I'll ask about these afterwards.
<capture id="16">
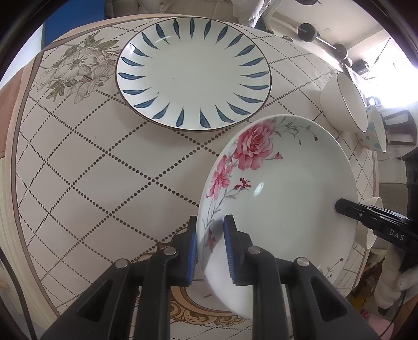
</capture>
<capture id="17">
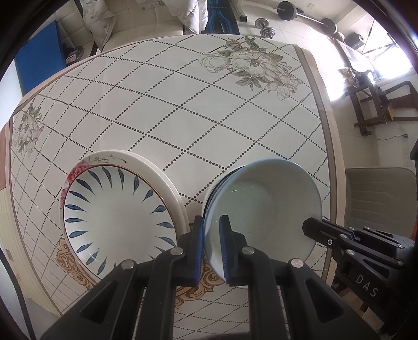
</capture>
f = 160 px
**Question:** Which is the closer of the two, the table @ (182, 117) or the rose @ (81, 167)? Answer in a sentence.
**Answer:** When the table @ (182, 117) and the rose @ (81, 167) are compared by distance to the camera, the closer is the rose.

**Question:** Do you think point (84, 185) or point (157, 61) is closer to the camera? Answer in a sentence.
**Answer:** From the camera's viewpoint, the closer of point (84, 185) and point (157, 61) is point (84, 185).

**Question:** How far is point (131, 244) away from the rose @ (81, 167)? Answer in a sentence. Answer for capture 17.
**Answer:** The rose @ (81, 167) lies at a distance from point (131, 244) of about 12.7 centimetres.

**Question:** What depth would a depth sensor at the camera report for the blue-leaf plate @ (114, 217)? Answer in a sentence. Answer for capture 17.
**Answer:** Relative to the camera, the blue-leaf plate @ (114, 217) sits at a depth of 19.1 centimetres.

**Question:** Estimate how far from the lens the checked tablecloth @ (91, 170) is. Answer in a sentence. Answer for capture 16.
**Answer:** The checked tablecloth @ (91, 170) sits 14.3 centimetres from the camera.

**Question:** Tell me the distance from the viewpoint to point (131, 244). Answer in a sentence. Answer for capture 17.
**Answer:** Point (131, 244) is at a depth of 19.4 centimetres.

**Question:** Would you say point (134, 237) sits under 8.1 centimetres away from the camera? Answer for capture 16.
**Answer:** No.

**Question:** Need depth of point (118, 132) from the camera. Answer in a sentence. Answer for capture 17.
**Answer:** Along the camera's viewing axis, point (118, 132) is 20.8 centimetres out.

